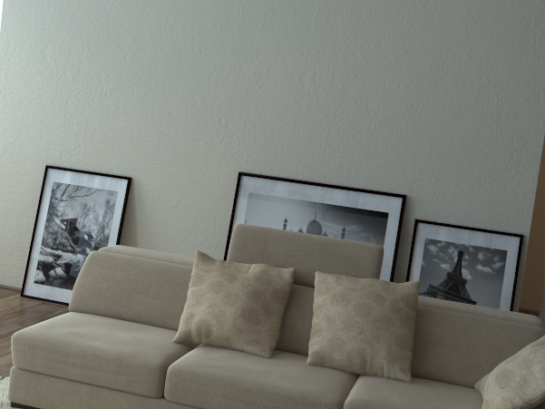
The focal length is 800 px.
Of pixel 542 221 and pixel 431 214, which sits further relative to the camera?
pixel 542 221

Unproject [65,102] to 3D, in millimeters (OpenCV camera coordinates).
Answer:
(-1546, -760, 6004)

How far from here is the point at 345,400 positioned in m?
3.38

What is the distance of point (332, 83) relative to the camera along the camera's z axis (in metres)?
5.49

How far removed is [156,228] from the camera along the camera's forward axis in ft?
19.3

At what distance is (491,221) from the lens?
17.3 ft

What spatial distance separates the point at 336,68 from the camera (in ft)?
18.0

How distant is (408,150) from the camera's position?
539cm

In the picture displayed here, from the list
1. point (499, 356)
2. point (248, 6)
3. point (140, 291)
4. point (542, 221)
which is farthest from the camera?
point (542, 221)

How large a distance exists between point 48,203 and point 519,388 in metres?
3.92

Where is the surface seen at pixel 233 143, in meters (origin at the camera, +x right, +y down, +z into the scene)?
(-0.28, -0.43, 5.69)

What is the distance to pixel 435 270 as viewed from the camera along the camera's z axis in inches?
209

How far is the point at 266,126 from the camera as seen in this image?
18.5 ft

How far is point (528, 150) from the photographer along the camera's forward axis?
5194 mm

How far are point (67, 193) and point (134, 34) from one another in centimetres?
128

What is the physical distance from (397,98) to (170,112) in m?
1.63

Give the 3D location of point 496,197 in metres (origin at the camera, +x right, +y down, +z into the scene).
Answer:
(1.46, -0.05, 5.26)

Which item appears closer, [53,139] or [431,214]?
[431,214]

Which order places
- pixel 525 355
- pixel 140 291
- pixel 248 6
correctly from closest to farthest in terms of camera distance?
pixel 525 355 → pixel 140 291 → pixel 248 6

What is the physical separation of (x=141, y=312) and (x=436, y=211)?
7.29ft

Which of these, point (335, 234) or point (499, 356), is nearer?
point (499, 356)

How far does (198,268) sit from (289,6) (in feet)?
7.60

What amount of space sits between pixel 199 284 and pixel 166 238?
1.94m
